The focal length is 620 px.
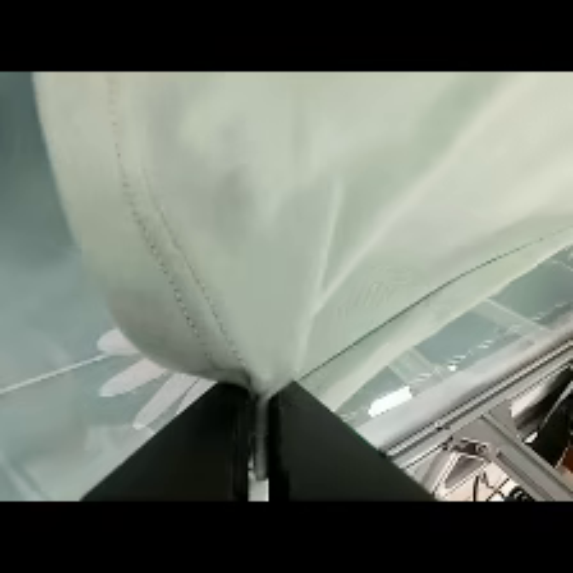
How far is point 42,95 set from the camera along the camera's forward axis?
13.1 cm

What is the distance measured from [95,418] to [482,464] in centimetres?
39.1

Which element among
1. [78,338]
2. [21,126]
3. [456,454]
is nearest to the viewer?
[21,126]

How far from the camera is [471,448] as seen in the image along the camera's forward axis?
48.3 centimetres

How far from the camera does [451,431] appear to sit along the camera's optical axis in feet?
1.531

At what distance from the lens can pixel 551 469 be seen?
0.454 metres

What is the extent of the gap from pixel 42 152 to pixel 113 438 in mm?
118

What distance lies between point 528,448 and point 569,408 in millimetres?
260

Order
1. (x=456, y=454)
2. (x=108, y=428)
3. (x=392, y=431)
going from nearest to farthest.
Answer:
(x=108, y=428)
(x=392, y=431)
(x=456, y=454)

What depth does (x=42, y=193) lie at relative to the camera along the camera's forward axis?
5.73 inches

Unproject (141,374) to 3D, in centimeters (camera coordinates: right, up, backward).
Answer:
(-4.3, -2.7, -21.0)

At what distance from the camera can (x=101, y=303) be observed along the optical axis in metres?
0.178

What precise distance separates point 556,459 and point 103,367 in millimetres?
633

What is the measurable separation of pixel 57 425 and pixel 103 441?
24 mm

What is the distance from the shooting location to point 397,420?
400 millimetres

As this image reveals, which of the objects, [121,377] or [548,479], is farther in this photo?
[548,479]

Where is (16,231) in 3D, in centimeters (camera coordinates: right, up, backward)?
(-6.0, 1.6, -14.8)

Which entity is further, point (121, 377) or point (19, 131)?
point (121, 377)

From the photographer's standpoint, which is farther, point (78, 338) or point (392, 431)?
point (392, 431)

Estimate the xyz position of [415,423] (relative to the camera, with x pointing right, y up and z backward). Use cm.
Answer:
(10.3, -8.8, -42.6)

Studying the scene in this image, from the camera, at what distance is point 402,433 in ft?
1.388

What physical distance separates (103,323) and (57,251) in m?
0.032

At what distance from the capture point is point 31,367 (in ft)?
0.582
